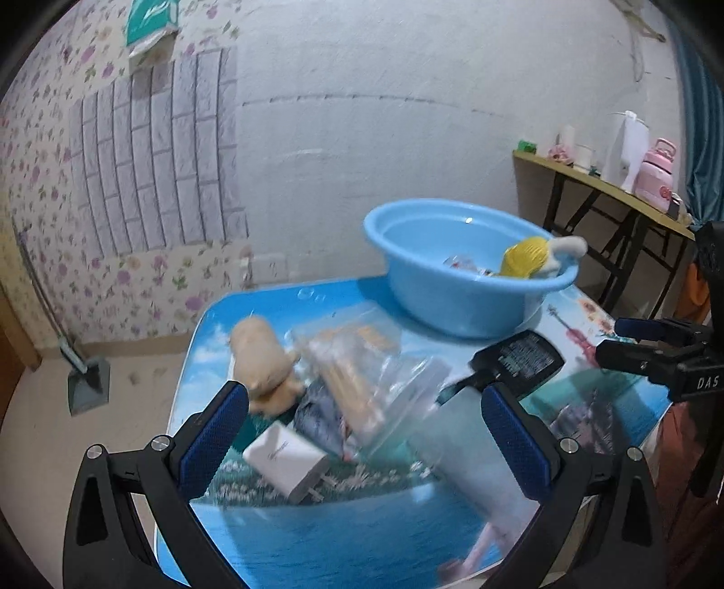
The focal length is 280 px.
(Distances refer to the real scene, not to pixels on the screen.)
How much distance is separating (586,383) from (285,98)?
2.758 ft

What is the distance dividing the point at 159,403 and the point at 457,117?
4.510 feet

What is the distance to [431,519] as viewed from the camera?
13.5 centimetres

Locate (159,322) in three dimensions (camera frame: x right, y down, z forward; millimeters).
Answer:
(-789, 76, 859)

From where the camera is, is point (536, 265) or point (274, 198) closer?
point (536, 265)

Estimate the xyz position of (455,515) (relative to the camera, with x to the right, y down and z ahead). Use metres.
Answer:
(0.060, 0.139, 0.135)

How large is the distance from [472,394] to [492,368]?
0.043 m

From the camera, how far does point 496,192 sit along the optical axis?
2.797 feet

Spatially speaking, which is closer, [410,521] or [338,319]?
[410,521]

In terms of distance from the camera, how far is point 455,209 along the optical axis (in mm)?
391

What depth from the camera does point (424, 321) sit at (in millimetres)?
291

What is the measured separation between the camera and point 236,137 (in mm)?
594

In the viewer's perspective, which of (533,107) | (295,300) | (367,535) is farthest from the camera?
(533,107)

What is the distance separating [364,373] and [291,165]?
68.9cm

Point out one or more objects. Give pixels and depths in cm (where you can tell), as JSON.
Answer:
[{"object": "light blue basin", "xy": [457, 299], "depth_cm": 23.7}, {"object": "frosted case", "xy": [471, 449], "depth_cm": 15.0}, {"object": "dustpan", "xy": [86, 376]}, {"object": "yellow-and-white plush toy", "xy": [534, 258], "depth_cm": 23.4}, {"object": "side table", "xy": [602, 186]}, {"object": "tan plush toy", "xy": [267, 363], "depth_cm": 16.5}]

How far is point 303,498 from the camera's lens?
0.148m

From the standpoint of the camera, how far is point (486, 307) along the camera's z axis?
23.3cm

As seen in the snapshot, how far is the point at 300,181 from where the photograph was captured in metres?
0.715
